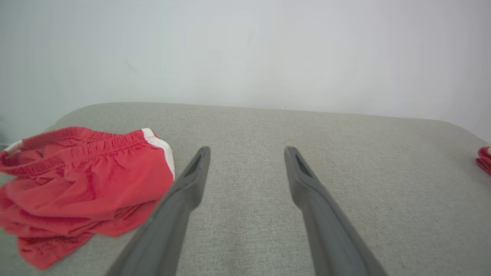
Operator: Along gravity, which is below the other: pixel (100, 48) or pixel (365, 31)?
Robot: Pixel (100, 48)
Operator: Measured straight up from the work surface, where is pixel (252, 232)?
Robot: About 0.0 centimeters
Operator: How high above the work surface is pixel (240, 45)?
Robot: About 7.6 centimeters
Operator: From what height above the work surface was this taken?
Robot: About 19.1 centimeters
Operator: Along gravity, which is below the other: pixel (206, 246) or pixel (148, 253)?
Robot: Pixel (206, 246)
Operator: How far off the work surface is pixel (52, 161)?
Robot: About 2.1 centimeters
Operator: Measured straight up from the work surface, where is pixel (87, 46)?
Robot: About 4.1 centimeters
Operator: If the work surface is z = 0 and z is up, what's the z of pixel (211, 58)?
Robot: About 3.5 centimeters
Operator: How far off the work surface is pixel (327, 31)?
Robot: About 13.2 centimeters
